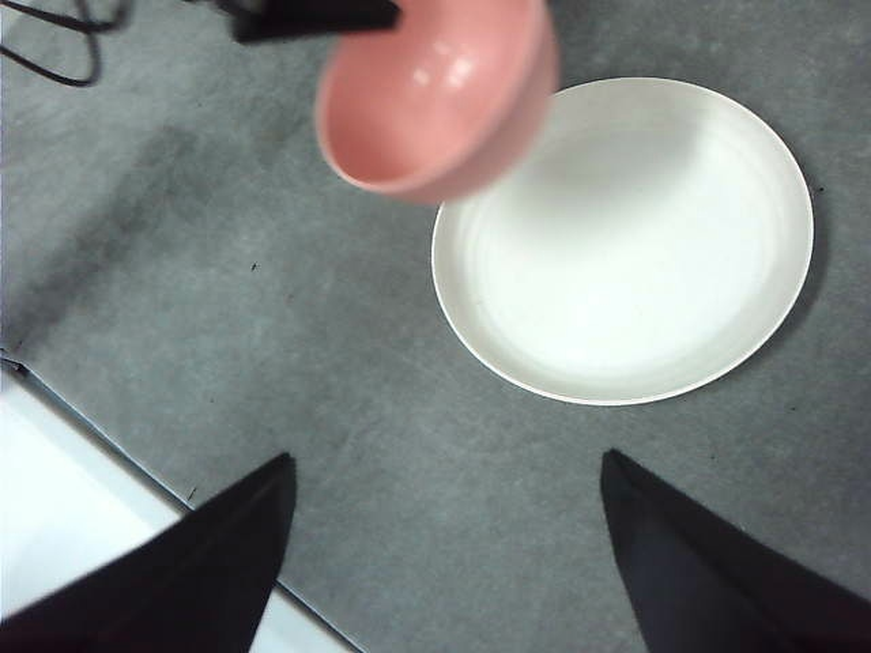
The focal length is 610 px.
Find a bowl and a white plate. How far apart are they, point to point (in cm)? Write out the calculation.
Bowl: at (433, 102), depth ≈ 34.7 cm
White plate: at (636, 257), depth ≈ 34.9 cm
Gap across the image ≈ 14.5 cm
Depth gap = 34.9 − 34.7 = 0.2 cm
Total distance = √(gap across the image² + depth gap²) = √(14.5² + 0.2²) = 14.5 cm
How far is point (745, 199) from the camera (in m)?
0.34
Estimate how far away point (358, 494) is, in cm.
35.2
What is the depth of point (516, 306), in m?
0.36
